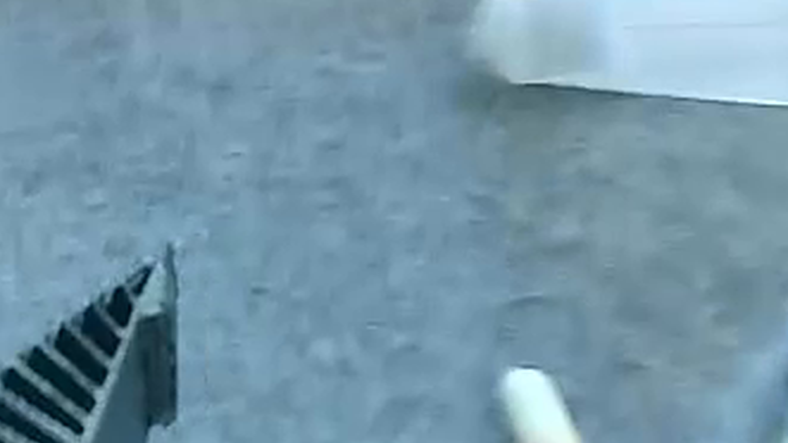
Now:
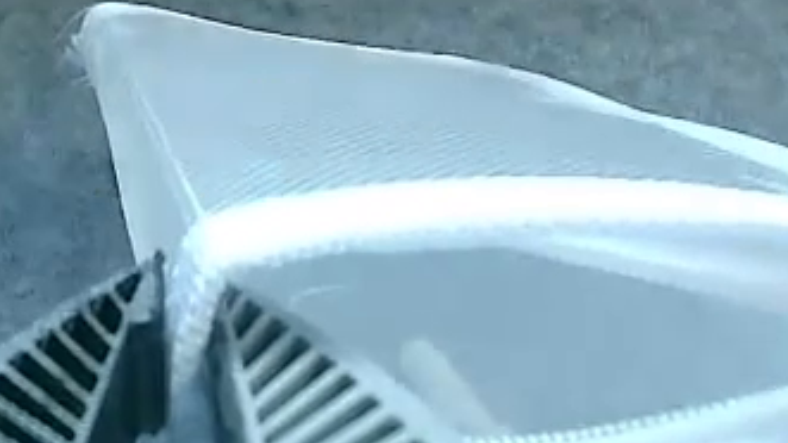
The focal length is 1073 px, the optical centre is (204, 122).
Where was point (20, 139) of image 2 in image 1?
[137, 47]
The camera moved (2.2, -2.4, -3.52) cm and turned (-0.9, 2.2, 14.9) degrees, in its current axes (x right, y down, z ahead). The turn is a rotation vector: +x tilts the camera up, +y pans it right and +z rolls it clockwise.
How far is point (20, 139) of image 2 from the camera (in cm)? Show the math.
Match in image 1: (137, 47)
Lens distortion: small
Without the rotation = (137, 47) rotated by (0.9, -2.2, -14.9) degrees = (77, 55)
Shift in y = 55 - 139 = -84 px
Pixels from centre = 55 - 122 = -67 px
Depth = (focal length × move down - pixels from centre × move ahead) / shift = (1073 × (-2.4) - (-67) × (-3.52)) / (-84) = (-2575.2 - 235.84) / (-84) = -2811.04 / (-84) = 33.5 cm
